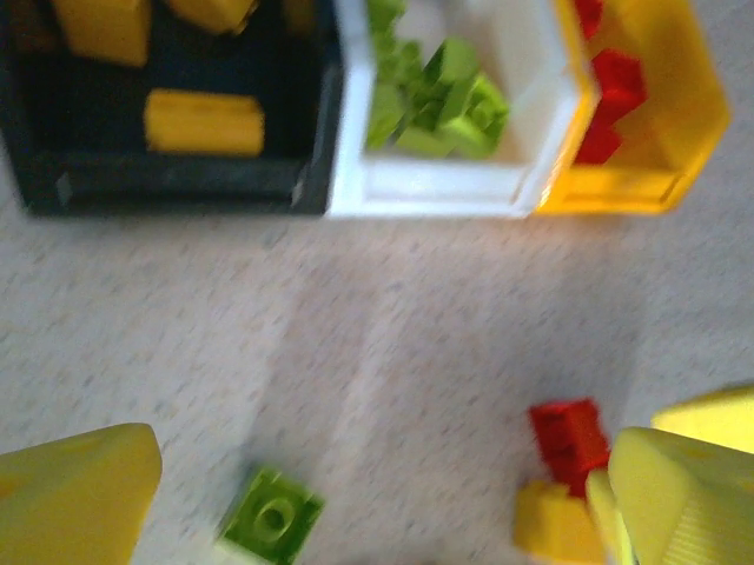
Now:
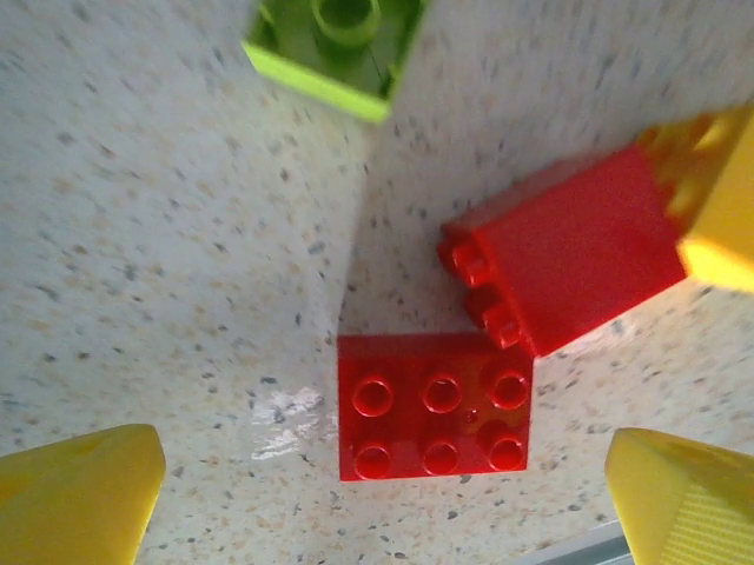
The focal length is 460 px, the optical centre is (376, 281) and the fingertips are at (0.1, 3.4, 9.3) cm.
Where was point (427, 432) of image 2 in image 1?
out of view
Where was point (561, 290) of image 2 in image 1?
out of view
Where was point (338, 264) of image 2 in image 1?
out of view
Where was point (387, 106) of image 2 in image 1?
out of view
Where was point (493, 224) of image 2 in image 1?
out of view
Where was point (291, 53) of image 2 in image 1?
[244, 543]
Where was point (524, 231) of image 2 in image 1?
out of view
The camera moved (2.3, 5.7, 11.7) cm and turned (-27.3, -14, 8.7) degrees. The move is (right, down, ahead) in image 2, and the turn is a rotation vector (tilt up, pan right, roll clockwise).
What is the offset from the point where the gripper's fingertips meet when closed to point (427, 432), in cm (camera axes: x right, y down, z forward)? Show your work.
In image 1: out of view, so can't triangulate
Depth ≈ 11.0 cm
Right of the camera = (x - centre x) × depth / focal length = (427 - 376) × 11.0 / 460 = 1.2 cm
Down from the camera = (y - centre y) × depth / focal length = (432 - 281) × 11.0 / 460 = 3.6 cm
Offset = (right, down, depth) - fingertips = (1.2, 3.6, 11.0) - (0.1, 3.4, 9.3) = (1.1, 0.2, 1.7) cm
Between the fingers? maybe
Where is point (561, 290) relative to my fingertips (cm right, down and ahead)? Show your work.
In image 1: out of view, so can't triangulate
Depth ≈ 9.6 cm
Right of the camera = (x - centre x) × depth / focal length = (561 - 376) × 9.6 / 460 = 3.9 cm
Down from the camera = (y - centre y) × depth / focal length = (290 - 281) × 9.6 / 460 = 0.2 cm
Offset = (right, down, depth) - fingertips = (3.9, 0.2, 9.6) - (0.1, 3.4, 9.3) = (3.8, -3.2, 0.3) cm
Between the fingers? no
